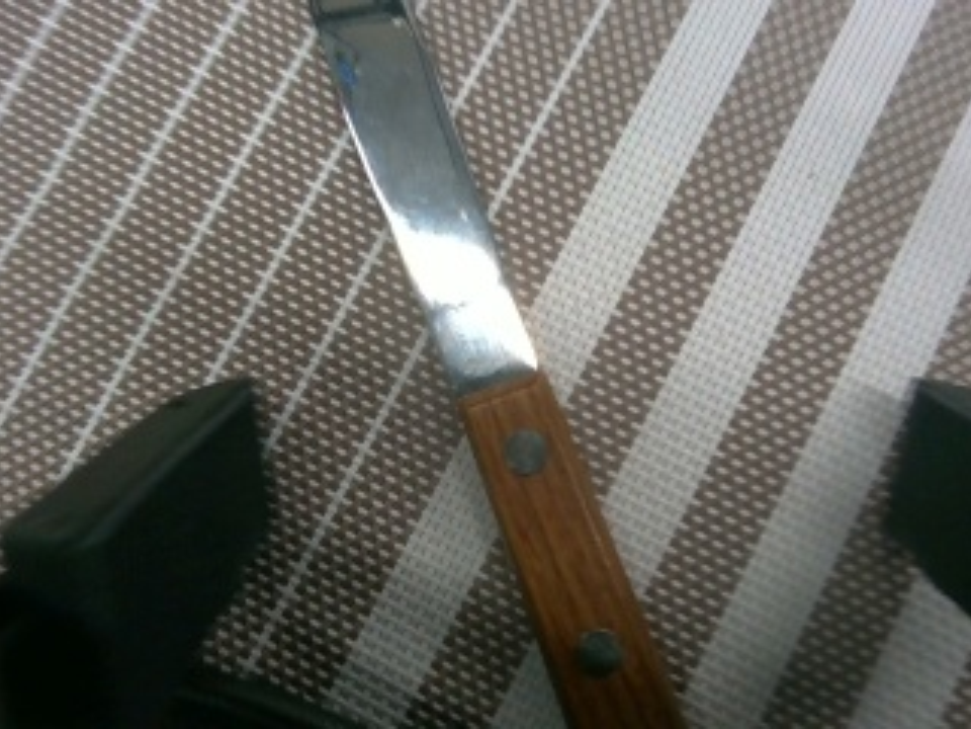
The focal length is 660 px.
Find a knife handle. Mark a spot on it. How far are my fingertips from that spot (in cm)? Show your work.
Where the fingertips would meet: at (566, 402), depth ≈ 11.2 cm
Knife handle: at (602, 660), depth ≈ 7.6 cm
Forward = object depth - fingertip depth = 7.6 - 11.2 = -3.6 cm
Right of the fingertips ≈ 0.1 cm
Down from the fingertips ≈ 2.8 cm
Distance = √(forward² + right² + down²) = √((-3.6)² + 0.1² + 2.8²) = 4.6 cm
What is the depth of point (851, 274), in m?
0.099
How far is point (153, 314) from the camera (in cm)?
10.0
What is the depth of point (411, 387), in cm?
9.9
